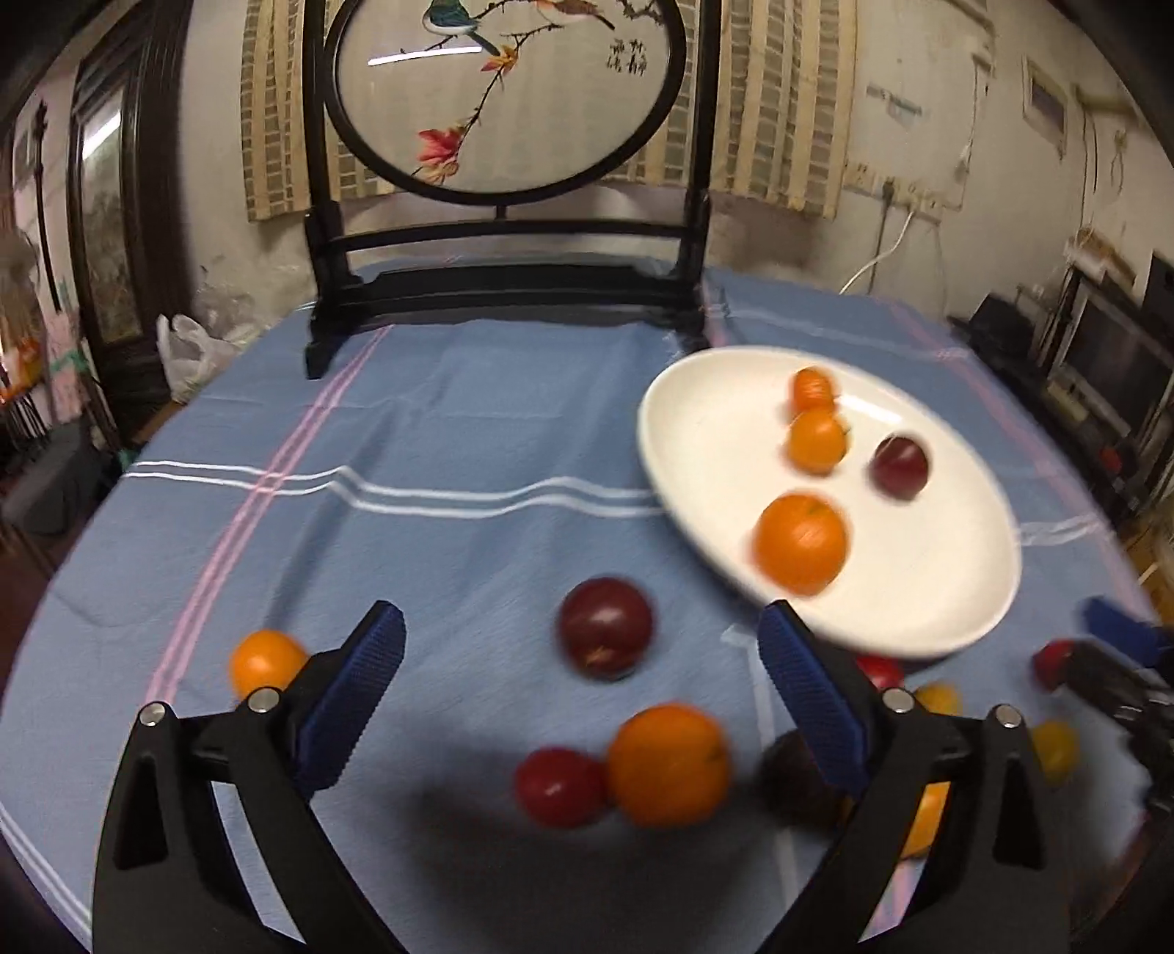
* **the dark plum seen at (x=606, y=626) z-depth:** 151 millimeters
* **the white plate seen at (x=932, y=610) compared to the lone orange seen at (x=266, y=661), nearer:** The lone orange
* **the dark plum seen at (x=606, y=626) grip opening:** 35 millimeters
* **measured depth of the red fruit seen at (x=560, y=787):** 114 millimeters
